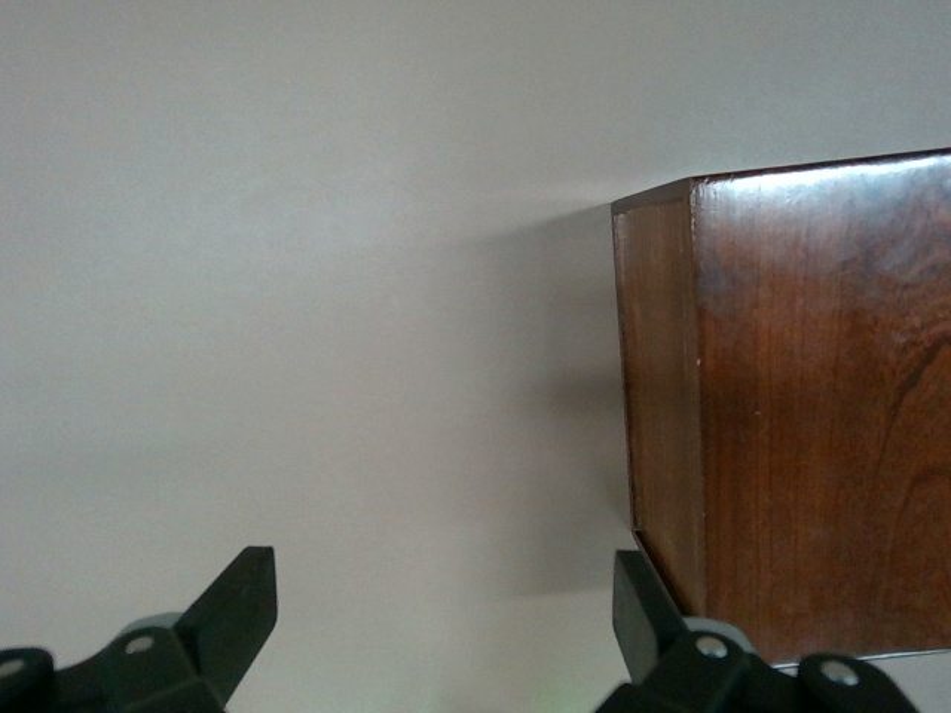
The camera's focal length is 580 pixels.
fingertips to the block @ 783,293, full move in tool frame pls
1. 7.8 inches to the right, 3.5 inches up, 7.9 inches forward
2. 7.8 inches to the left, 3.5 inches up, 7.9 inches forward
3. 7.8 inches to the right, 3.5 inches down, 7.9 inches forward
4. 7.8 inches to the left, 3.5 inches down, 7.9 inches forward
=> 1
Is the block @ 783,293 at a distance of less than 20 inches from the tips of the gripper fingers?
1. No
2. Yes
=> 2
